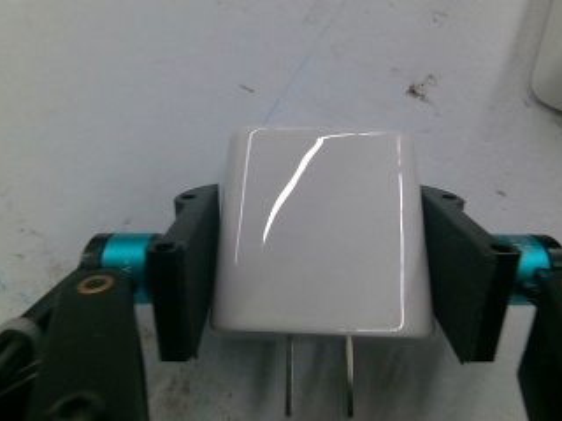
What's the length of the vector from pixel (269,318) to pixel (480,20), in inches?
5.6
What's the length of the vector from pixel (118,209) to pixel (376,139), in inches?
3.0
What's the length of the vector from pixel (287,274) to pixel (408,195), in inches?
1.3
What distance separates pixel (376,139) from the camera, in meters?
0.093
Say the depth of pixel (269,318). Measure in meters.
0.078
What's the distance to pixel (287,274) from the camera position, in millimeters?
81
